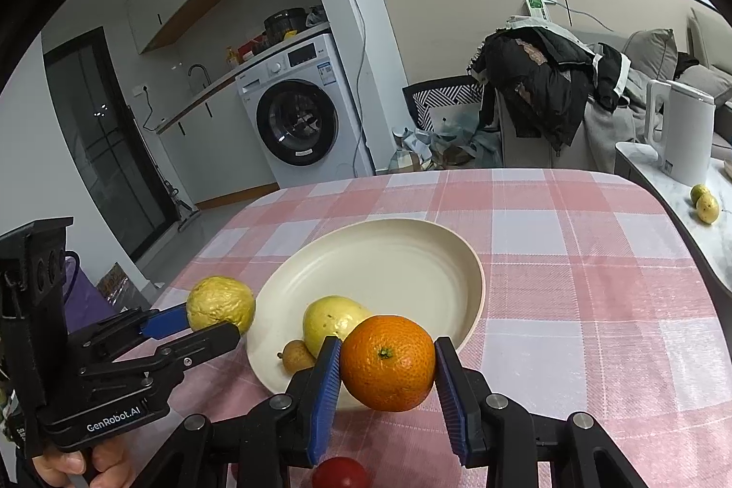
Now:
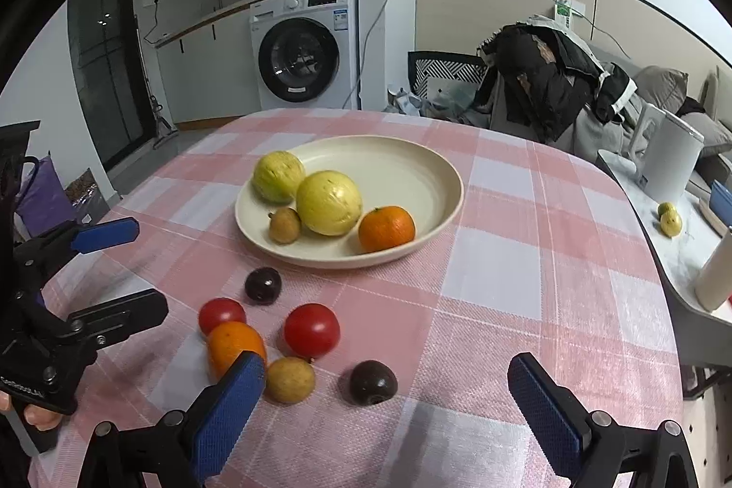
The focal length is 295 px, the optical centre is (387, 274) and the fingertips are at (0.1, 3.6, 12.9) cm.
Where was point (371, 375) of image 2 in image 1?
out of view
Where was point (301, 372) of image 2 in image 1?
out of view
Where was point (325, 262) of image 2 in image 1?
[344, 408]
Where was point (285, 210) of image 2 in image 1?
[294, 345]
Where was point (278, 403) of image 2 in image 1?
out of view
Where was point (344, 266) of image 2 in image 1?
[363, 410]
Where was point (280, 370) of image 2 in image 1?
out of view
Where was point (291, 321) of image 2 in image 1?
[318, 477]
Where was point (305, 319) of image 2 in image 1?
[330, 475]
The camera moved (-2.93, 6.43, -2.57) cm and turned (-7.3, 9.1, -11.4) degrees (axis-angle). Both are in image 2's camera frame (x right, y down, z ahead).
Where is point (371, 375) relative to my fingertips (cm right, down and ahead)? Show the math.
In image 1: out of view, so can't triangulate
Estimated depth ≈ 15.1 cm
Right of the camera ≈ -0.8 cm
Down from the camera ≈ 5.4 cm
Offset = (right, down, depth) - fingertips = (-0.8, 5.4, 15.1) - (0.1, 3.6, 12.9) = (-0.9, 1.8, 2.2) cm
If I closed now, would that point be between the fingertips? no
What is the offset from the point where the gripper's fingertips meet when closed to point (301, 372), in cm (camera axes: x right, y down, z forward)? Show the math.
In image 1: out of view, so can't triangulate
Estimated depth ≈ 15.2 cm
Right of the camera ≈ -4.7 cm
Down from the camera ≈ 5.4 cm
Offset = (right, down, depth) - fingertips = (-4.7, 5.4, 15.2) - (0.1, 3.6, 12.9) = (-4.8, 1.8, 2.3) cm
If I closed now, would that point be between the fingertips? no
